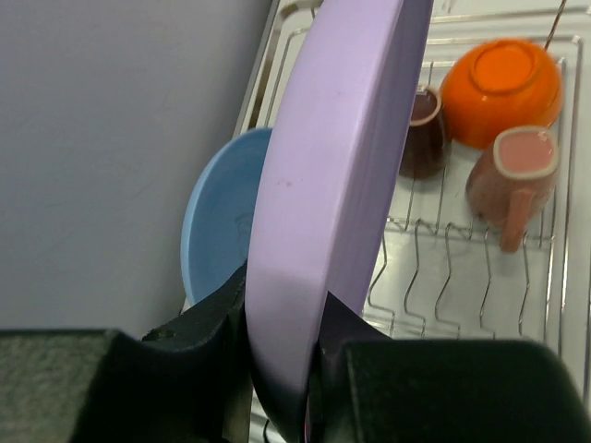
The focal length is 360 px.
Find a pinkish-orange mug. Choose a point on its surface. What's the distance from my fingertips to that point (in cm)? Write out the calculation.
Where the fingertips would meet: at (279, 266), depth ~ 14.9 cm
Pinkish-orange mug: at (512, 180), depth ~ 27.1 cm
Forward = object depth - fingertip depth = 27.1 - 14.9 = 12.2 cm
Right of the fingertips ~ 17.0 cm
Down from the fingertips ~ -5.1 cm
Straight-line distance = sqrt(forward**2 + right**2 + down**2) = sqrt(12.2**2 + 17.0**2 + (-5.1)**2) = 21.5 cm
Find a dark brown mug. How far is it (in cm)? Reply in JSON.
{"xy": [428, 145], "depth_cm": 33.8}
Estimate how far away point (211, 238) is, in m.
0.285
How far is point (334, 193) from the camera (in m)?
0.072
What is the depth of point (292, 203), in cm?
7.6
